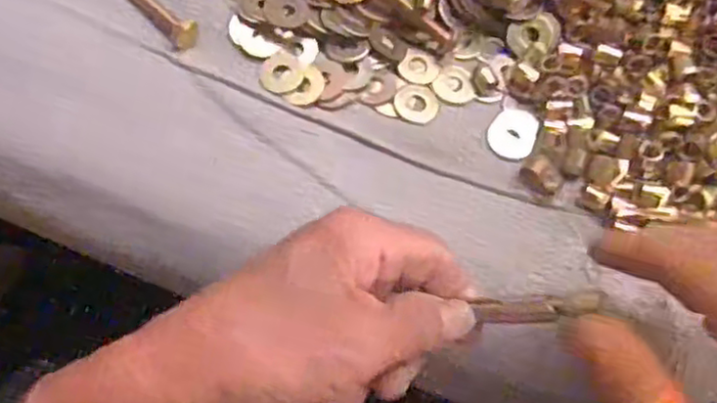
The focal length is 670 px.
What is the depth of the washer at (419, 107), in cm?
31.3
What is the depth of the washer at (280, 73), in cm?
31.5
